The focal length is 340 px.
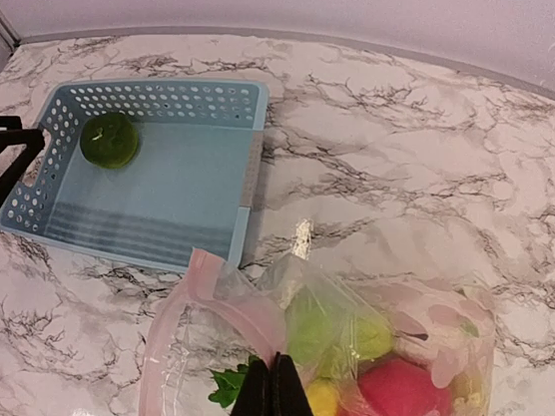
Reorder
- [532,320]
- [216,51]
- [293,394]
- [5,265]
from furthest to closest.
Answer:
[216,51], [5,265], [532,320], [293,394]

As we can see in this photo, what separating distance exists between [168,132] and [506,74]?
0.545 metres

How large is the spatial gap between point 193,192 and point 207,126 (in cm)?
9.3

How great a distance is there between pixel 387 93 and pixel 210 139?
0.822 ft

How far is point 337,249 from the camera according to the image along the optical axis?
367 mm

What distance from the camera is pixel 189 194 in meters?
0.394

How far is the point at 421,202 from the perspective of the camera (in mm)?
383

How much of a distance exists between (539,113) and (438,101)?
0.194m

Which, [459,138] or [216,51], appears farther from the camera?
[216,51]

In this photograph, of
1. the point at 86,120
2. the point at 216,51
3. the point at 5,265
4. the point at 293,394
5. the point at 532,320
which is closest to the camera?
the point at 293,394

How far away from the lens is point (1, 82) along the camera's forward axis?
513 millimetres

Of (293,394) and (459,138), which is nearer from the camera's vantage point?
(293,394)

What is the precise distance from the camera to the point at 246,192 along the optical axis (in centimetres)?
30.4

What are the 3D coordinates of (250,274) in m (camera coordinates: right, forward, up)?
(-0.029, 0.360, -0.071)

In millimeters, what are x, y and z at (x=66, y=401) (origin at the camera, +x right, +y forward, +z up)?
(-243, 305, -230)

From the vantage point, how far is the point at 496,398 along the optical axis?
0.964 ft

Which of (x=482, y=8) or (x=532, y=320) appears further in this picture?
(x=482, y=8)

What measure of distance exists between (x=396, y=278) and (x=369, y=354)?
156 millimetres

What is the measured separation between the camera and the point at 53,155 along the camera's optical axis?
15.19 inches

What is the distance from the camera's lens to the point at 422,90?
44.6cm

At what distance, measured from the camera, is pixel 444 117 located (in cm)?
42.8

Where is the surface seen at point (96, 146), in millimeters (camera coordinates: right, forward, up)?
(-217, 368, 73)

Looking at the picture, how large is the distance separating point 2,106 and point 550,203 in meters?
0.924
